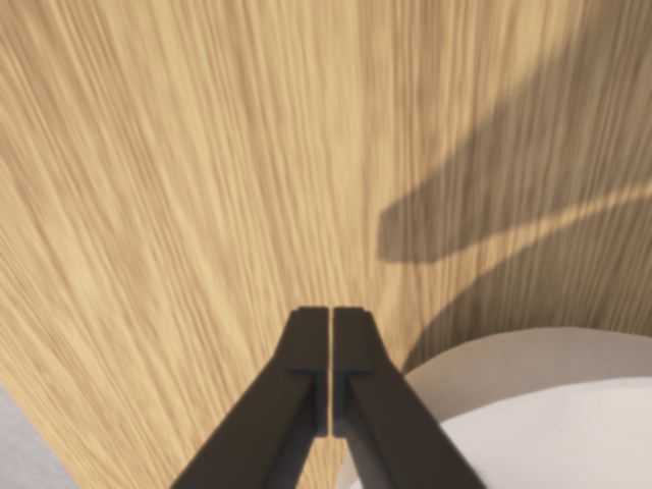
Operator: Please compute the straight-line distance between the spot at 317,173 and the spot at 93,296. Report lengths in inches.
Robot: 3.8 in
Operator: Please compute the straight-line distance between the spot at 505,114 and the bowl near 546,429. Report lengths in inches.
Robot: 5.3 in
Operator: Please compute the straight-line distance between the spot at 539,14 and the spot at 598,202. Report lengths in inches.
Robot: 2.3 in
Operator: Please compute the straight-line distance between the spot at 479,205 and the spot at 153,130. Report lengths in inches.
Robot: 4.0 in
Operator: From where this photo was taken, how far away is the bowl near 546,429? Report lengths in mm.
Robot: 141 mm
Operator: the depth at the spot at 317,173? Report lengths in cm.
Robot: 10.0 cm
